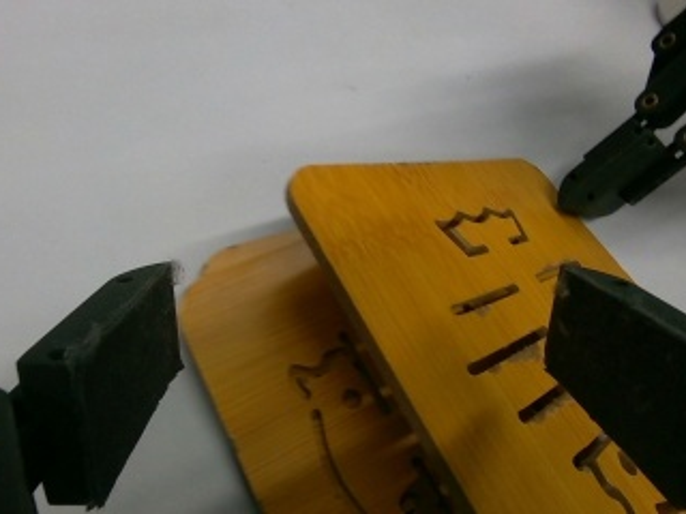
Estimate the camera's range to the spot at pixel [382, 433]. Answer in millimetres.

About 133 mm.

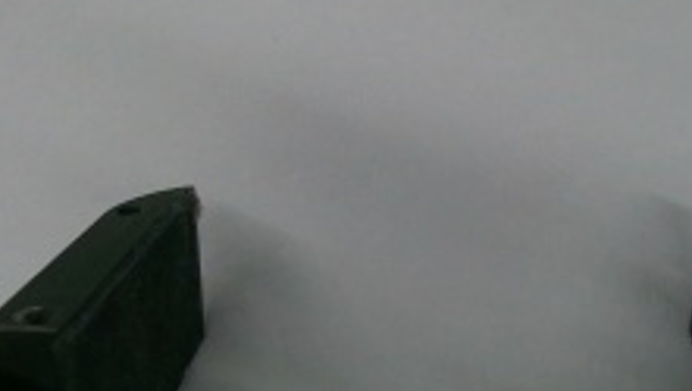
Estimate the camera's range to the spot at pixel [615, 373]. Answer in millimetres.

About 97 mm.

